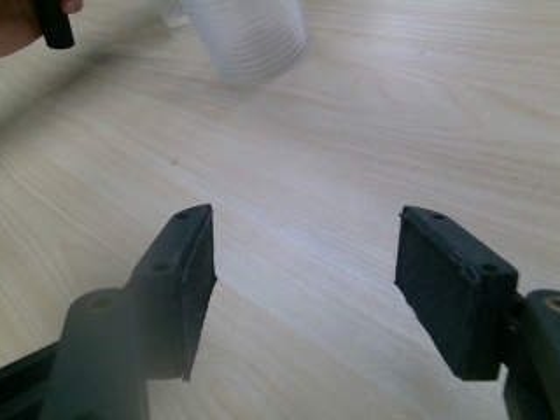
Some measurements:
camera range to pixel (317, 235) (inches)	6.9
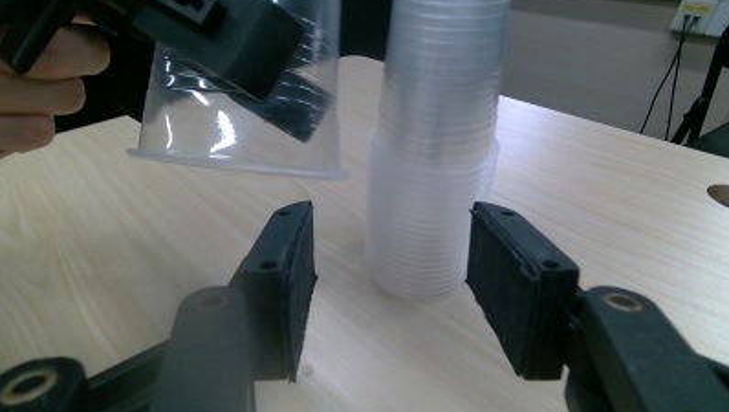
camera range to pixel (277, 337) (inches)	2.9
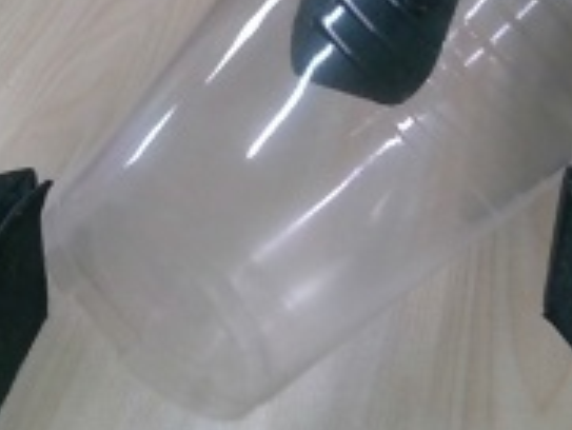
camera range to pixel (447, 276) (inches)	7.5
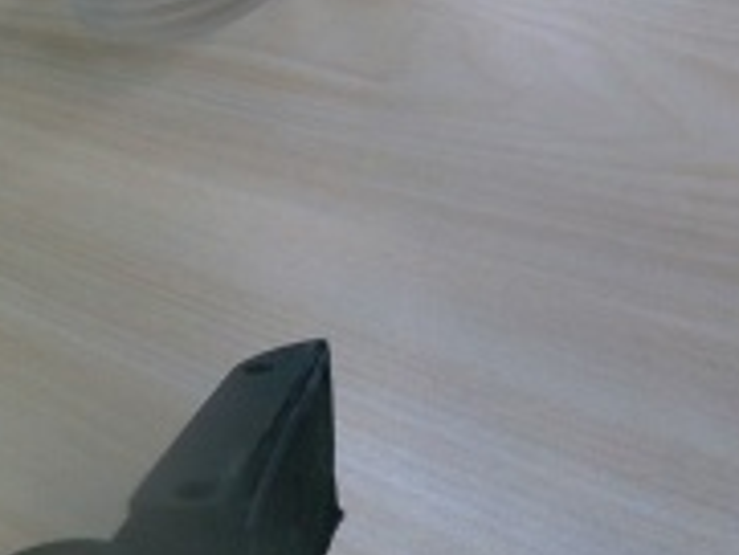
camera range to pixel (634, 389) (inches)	5.9
